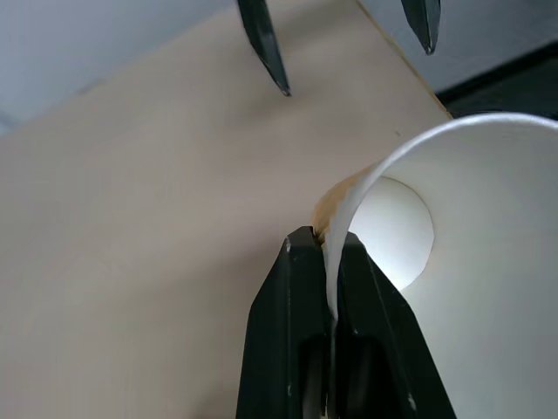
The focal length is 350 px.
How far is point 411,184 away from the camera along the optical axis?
5.11 inches

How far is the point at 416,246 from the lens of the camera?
0.138 m

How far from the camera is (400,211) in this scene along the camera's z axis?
135 mm

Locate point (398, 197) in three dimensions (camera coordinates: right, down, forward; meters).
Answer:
(0.046, -0.005, 0.134)

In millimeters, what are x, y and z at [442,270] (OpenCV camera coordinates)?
(63, 23, 133)

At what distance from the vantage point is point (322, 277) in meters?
0.066

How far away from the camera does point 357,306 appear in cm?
6.1

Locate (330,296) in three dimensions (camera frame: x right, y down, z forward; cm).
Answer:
(1.0, 1.6, 6.6)

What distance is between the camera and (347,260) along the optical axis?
0.224 ft

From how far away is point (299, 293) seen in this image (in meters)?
0.062

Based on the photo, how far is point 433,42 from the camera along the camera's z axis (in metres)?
0.154

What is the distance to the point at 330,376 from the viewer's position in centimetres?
6.4
